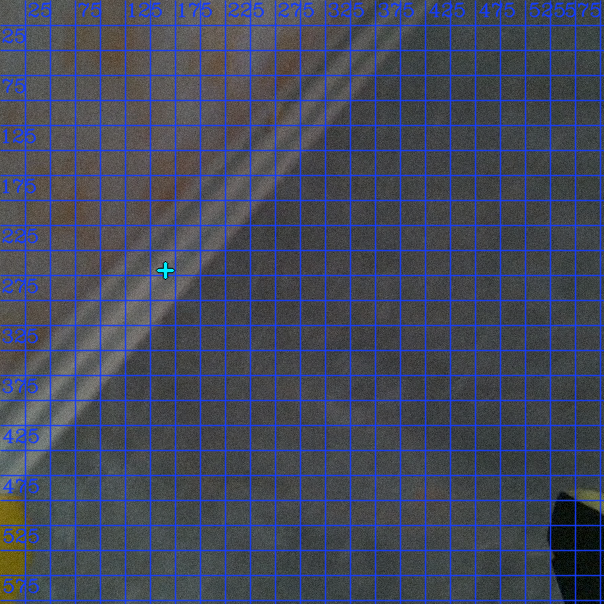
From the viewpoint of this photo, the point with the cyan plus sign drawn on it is 32.2 centimeters away.
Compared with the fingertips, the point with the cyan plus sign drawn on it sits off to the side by 7.4 centimeters left.
